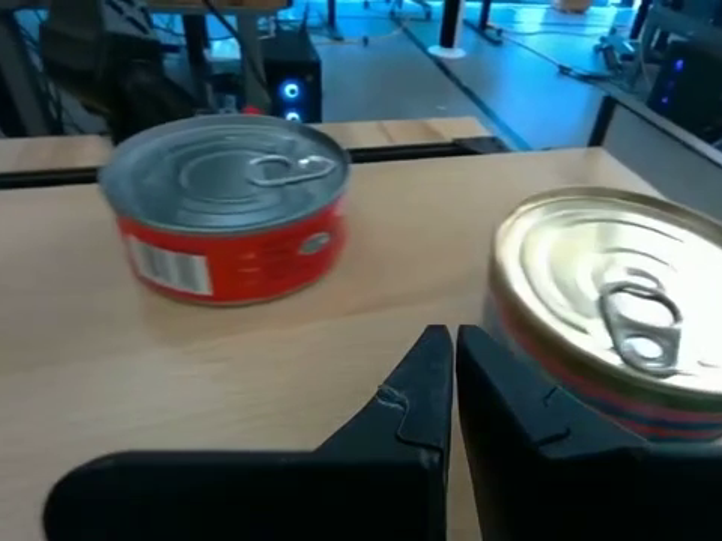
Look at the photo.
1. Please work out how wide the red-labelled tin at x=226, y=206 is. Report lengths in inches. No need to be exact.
3 inches
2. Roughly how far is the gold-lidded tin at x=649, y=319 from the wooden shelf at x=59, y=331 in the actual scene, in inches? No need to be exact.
7 inches
